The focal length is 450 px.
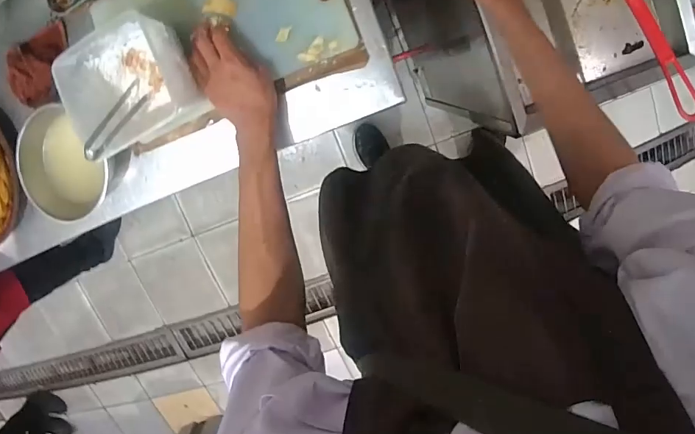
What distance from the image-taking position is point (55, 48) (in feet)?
1.82

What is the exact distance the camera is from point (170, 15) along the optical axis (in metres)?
0.56

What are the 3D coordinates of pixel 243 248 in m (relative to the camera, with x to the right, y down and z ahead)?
(-0.121, 0.038, 0.518)

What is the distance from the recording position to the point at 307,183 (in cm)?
149.6

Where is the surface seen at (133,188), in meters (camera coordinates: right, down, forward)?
(-0.337, -0.036, 0.655)

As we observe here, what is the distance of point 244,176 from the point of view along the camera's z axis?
20.92 inches

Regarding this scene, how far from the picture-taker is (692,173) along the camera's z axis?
60.38 inches

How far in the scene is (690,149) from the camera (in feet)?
5.03

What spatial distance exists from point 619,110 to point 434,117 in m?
0.74

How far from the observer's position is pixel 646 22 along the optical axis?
0.50 meters

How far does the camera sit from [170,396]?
1836 millimetres

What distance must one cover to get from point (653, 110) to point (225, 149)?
1.64 metres

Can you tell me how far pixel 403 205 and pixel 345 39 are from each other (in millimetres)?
240

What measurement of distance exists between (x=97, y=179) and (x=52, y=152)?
0.293ft

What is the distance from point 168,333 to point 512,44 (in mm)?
1751

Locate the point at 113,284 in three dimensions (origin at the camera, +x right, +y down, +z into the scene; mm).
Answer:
(-947, 293, 1651)

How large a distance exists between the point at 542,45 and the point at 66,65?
21.99 inches

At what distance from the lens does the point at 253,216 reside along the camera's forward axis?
20.40 inches
